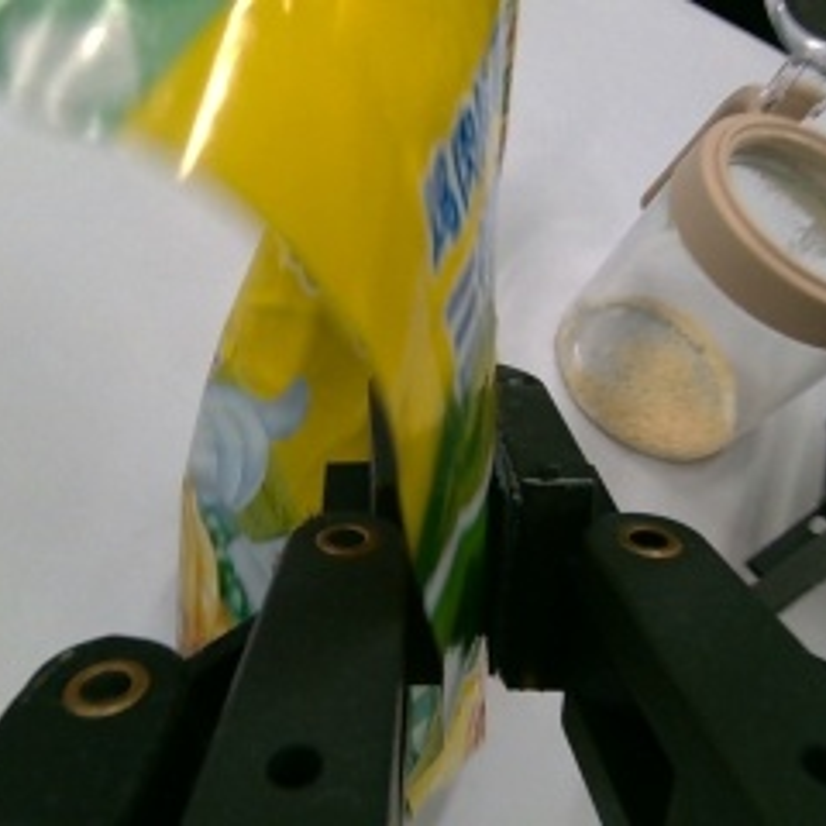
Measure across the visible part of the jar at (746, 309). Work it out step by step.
True size ≈ 7.4 cm
Endpoints: (644, 206), (816, 379)
Size in the image = √((816 - 644)² + (379 - 206)²) = 244 px
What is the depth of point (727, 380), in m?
0.234
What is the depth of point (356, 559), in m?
0.073
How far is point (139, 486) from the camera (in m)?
0.215
